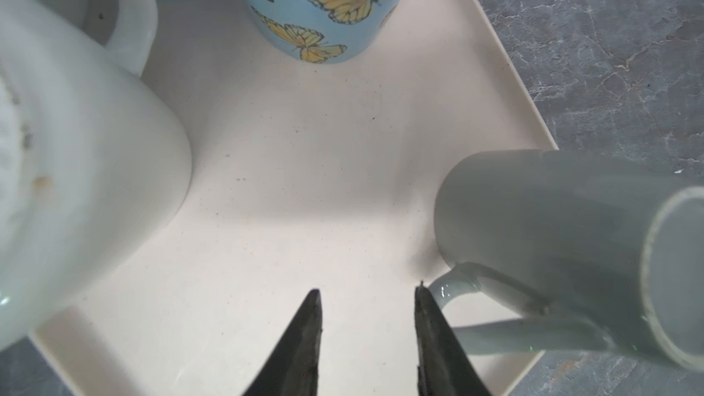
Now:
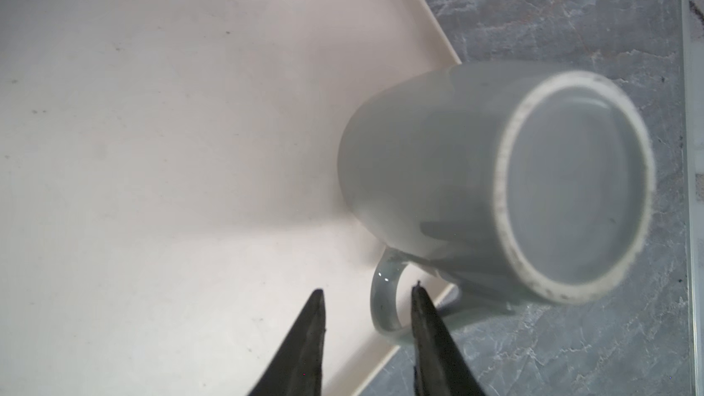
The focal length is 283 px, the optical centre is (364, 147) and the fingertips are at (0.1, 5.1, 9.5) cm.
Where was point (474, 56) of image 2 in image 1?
[562, 137]
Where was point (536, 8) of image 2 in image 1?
[615, 95]
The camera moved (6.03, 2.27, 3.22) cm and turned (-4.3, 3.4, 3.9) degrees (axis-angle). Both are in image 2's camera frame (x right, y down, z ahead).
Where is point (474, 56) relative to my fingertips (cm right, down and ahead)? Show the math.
In image 1: (562, 137)
Lens distortion: small
Corrected for the turn = (562, 137) rotated by (4.3, -3.4, -3.9) degrees = (537, 104)
Shift in x = 537 - 474 = 63 px
Pixels from centre = 537 - 364 = 173 px
Depth = (focal length * move right - pixels from centre * move ahead) / shift = (283 * 6.03 - 173 * 3.22) / 63 = (1706.49 - 557.06) / 63 = 1149.43 / 63 = 18.2 cm
Right of the camera ≈ 7.1 cm
Down from the camera ≈ -5.5 cm
From the fingertips = (right, down, depth) - fingertips = (7.1, -5.5, 18.2) - (0.1, 5.1, 9.5) = (7.0, -10.6, 8.7) cm
Between the fingers? no
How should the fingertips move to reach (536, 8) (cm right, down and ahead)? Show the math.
In image 1: (615, 95)
Lens distortion: small, but non-square pixels can throw off triangulation
Estimated depth ≈ 19.8 cm
Right of the camera ≈ 12.0 cm
Down from the camera ≈ -9.1 cm
From the fingertips = (right, down, depth) - fingertips = (12.0, -9.1, 19.8) - (0.1, 5.1, 9.5) = (11.9, -14.2, 10.3) cm
Between the fingers? no
